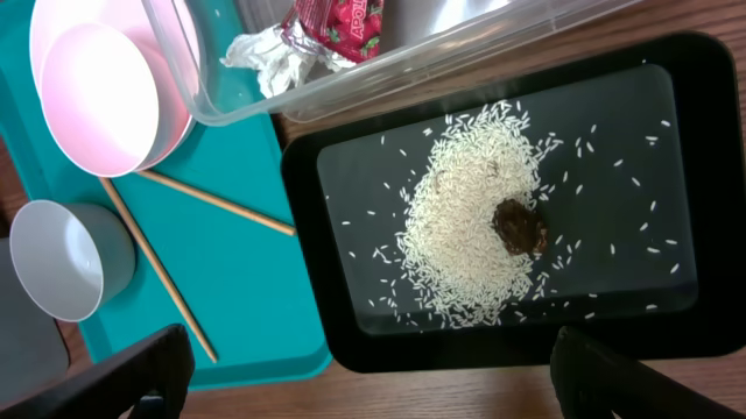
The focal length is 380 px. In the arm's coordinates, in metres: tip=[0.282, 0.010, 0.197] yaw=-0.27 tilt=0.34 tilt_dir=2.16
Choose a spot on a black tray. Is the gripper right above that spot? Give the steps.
Black tray: pixel (688, 70)
Going straight down, the gripper lands at: (441, 201)
Gap right in the image ~ 0.140 m
Gap up in the image ~ 0.089 m
Image right, in the arm's axes = (cos(yaw), sin(yaw)) = (cos(-0.27), sin(-0.27)) = (0.964, -0.267)
Image up, in the arm's axes = (-sin(yaw), cos(yaw)) = (0.267, 0.964)
Move = gap right * image right + gap up * image up = 0.140 * (0.964, -0.267) + 0.089 * (0.267, 0.964) = (0.159, 0.048) m
New position = tip + move = (0.282, 0.010) + (0.159, 0.048) = (0.441, 0.058) m
Distance to move = sqrt(0.159**2 + 0.048**2) = 0.166 m
Lined up (within 0.02 m)? 0.166 >= 0.02, so no
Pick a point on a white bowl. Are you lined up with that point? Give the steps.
White bowl: pixel (71, 242)
Going straight down, the gripper lands at: (441, 201)
Gap right in the image ~ -0.384 m
Gap up in the image ~ -0.065 m
Image right, in the arm's axes = (cos(yaw), sin(yaw)) = (cos(-0.27), sin(-0.27)) = (0.964, -0.267)
Image up, in the arm's axes = (-sin(yaw), cos(yaw)) = (0.267, 0.964)
Move = gap right * image right + gap up * image up = -0.384 * (0.964, -0.267) + (-0.065) * (0.267, 0.964) = (-0.388, 0.040) m
New position = tip + move = (0.282, 0.010) + (-0.388, 0.040) = (-0.106, 0.050) m
Distance to move = sqrt((-0.388)**2 + 0.040**2) = 0.390 m
Lined up (within 0.02 m)? 0.390 >= 0.02, so no
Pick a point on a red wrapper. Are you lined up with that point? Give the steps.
Red wrapper: pixel (340, 22)
Going straight down, the gripper lands at: (441, 201)
Gap right in the image ~ -0.062 m
Gap up in the image ~ 0.119 m
Image right, in the arm's axes = (cos(yaw), sin(yaw)) = (cos(-0.27), sin(-0.27)) = (0.964, -0.267)
Image up, in the arm's axes = (-sin(yaw), cos(yaw)) = (0.267, 0.964)
Move = gap right * image right + gap up * image up = -0.062 * (0.964, -0.267) + 0.119 * (0.267, 0.964) = (-0.028, 0.131) m
New position = tip + move = (0.282, 0.010) + (-0.028, 0.131) = (0.254, 0.141) m
Distance to move = sqrt((-0.028)**2 + 0.131**2) = 0.134 m
Lined up (within 0.02 m)? 0.134 >= 0.02, so no
